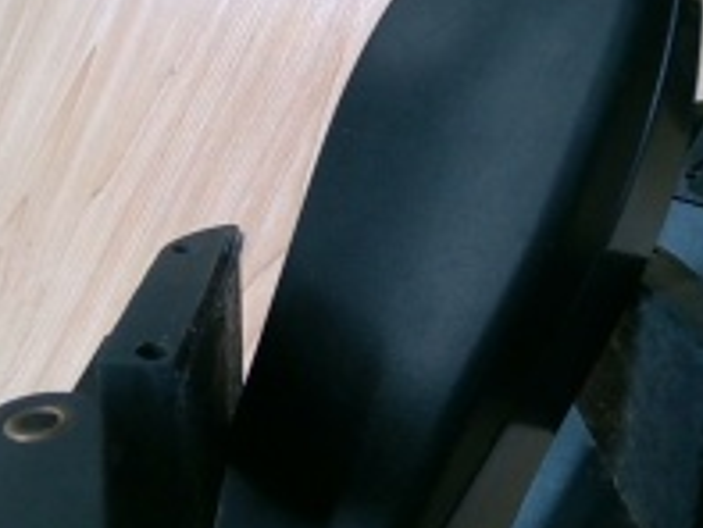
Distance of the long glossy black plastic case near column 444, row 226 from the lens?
around 0.070 m
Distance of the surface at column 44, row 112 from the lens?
around 0.345 m
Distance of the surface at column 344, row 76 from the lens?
around 0.235 m
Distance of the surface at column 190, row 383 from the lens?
around 0.074 m
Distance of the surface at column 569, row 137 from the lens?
around 0.063 m
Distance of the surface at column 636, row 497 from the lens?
around 0.086 m
